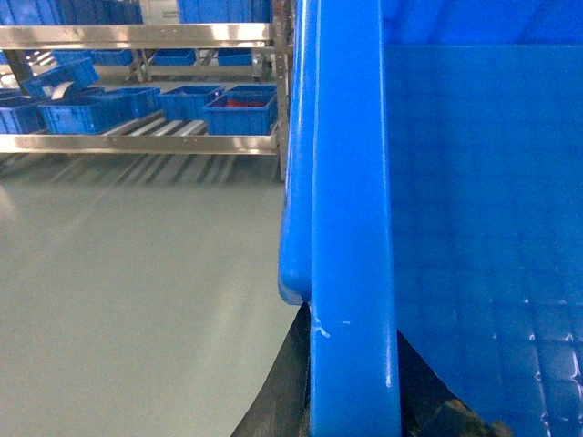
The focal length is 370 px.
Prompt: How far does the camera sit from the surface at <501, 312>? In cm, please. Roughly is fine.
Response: 22 centimetres

